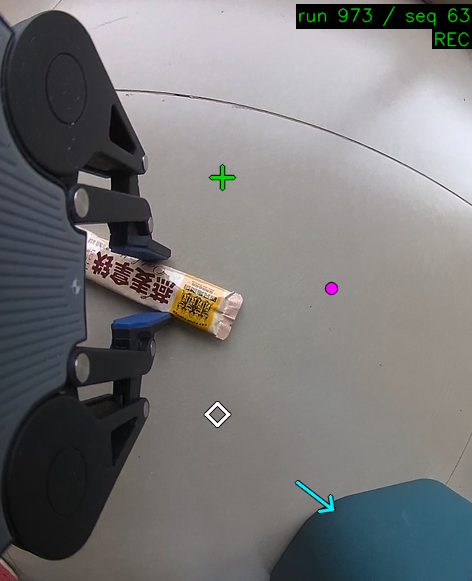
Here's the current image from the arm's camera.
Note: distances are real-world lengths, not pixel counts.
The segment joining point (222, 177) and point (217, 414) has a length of 13 centimetres.
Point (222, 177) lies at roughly 14 centimetres from the camera.
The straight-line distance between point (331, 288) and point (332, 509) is 17 centimetres.
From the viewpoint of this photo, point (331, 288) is 16 centimetres away.
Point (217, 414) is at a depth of 15 centimetres.
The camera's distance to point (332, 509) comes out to 16 centimetres.
